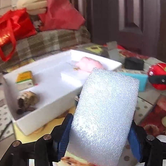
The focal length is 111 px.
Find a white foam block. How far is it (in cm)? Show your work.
Position in the image: (104, 112)
Edge pixels: (75, 110), (130, 125)
Size in the image = √((130 − 75)² + (125 − 110)²) = 57 px
Actual size ≈ 5.5 cm
Depth = focal length × actual size / size in the image = 111 × 5.5 / 57 = 10.7 cm
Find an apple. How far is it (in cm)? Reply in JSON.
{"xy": [158, 69], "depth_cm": 21.3}
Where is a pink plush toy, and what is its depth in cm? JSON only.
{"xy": [88, 63], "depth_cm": 29.3}
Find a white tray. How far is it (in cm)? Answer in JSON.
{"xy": [42, 115], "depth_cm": 16.6}
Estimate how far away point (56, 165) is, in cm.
12.2
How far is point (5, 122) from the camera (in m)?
0.172
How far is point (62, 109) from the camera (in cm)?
19.8
